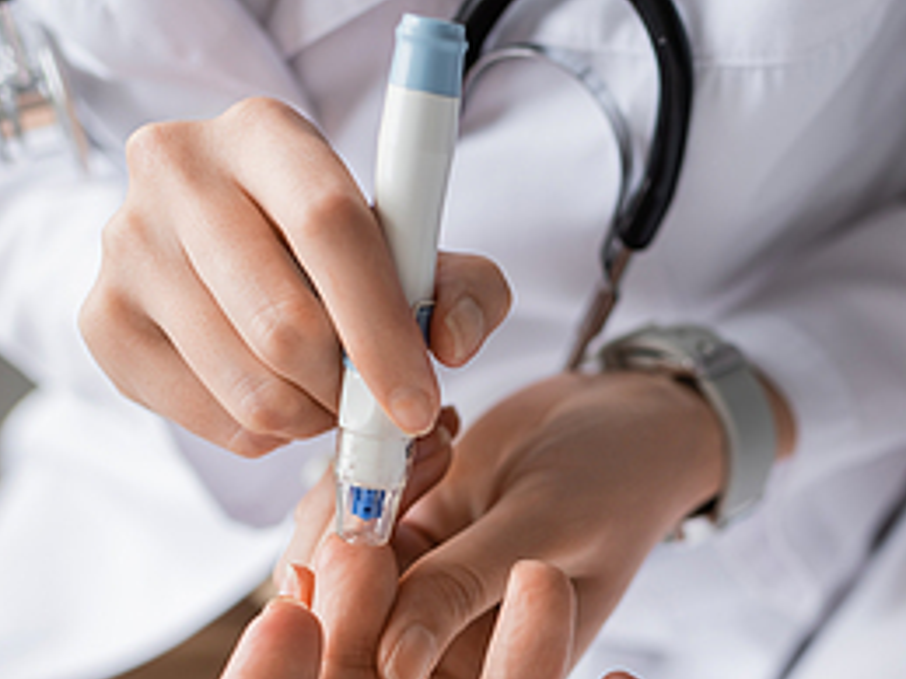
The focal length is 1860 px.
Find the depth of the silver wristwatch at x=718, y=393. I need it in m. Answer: Roughly 0.456 meters from the viewpoint.
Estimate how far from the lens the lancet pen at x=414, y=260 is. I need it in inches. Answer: It's roughly 13.1 inches from the lens.
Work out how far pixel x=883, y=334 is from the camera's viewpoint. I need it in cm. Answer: That's 51.8 centimeters.
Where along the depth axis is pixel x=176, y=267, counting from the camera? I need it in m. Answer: It's about 0.353 meters away.
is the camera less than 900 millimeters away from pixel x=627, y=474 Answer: Yep.
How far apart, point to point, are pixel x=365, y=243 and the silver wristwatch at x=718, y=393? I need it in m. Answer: Around 0.144 meters.
